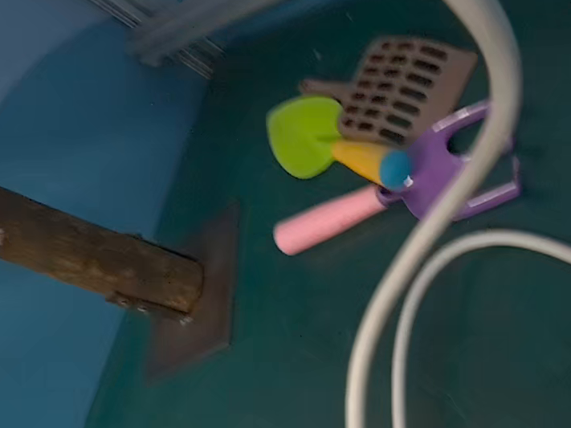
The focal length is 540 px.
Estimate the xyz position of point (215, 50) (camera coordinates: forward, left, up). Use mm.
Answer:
(741, 88, 200)

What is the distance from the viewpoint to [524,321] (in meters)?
0.278

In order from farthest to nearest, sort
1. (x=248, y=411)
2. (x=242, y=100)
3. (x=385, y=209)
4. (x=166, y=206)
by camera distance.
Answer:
(x=166, y=206)
(x=242, y=100)
(x=248, y=411)
(x=385, y=209)

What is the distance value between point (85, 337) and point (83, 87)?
28.3 centimetres

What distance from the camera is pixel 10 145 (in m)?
0.646

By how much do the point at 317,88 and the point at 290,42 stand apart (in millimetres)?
123

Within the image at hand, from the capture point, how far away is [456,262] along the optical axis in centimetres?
32.6

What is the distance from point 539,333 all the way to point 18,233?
382 millimetres

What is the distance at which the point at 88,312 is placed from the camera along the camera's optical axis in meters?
0.679

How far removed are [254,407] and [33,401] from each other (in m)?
0.355

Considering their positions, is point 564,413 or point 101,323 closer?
point 564,413

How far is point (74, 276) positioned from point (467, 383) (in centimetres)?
33.6

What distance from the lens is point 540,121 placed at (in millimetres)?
318

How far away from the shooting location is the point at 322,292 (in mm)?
409

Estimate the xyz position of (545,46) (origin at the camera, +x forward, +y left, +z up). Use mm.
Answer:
(337, -167, 99)

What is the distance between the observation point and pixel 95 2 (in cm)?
69.4

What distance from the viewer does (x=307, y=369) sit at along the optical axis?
1.281 ft

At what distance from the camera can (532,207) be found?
0.301m

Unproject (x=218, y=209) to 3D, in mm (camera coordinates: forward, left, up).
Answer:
(590, 68, 4)

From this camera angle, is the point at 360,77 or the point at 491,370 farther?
the point at 360,77

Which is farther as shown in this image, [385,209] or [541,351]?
[385,209]

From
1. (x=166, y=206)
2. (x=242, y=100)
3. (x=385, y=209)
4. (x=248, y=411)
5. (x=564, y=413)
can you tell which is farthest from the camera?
(x=166, y=206)

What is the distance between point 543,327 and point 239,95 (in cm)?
47.1
